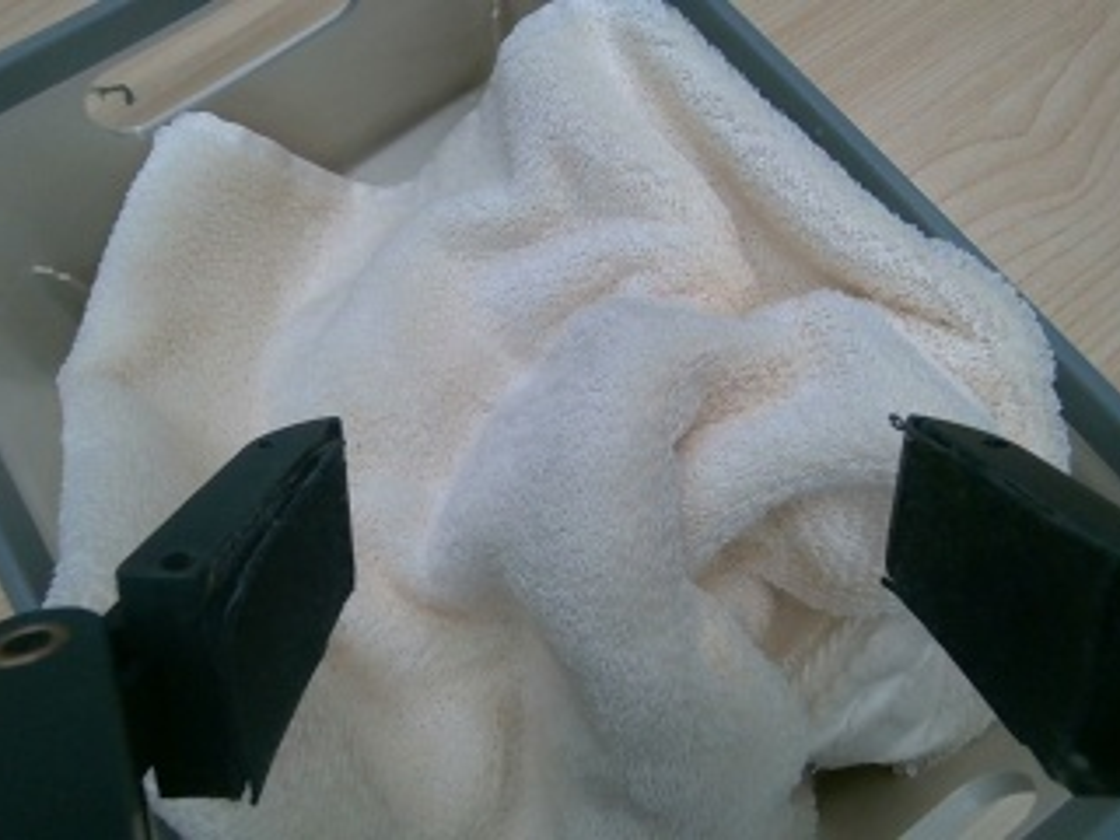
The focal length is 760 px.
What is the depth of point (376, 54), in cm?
23.7
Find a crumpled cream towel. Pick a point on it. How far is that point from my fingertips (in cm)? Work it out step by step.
Where the fingertips would meet: pixel (607, 470), depth ≈ 11.4 cm
Crumpled cream towel: pixel (589, 435), depth ≈ 13.5 cm
Ahead = object depth - fingertip depth = 13.5 - 11.4 = 2.1 cm
Right of the fingertips ≈ -0.1 cm
Down from the fingertips ≈ -0.5 cm
Straight-line distance = sqrt(ahead^2 + right^2 + down^2) = sqrt(2.1^2 + (-0.1)^2 + (-0.5)^2) = 2.2 cm
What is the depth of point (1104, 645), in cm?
6.7
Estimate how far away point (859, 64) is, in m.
0.276
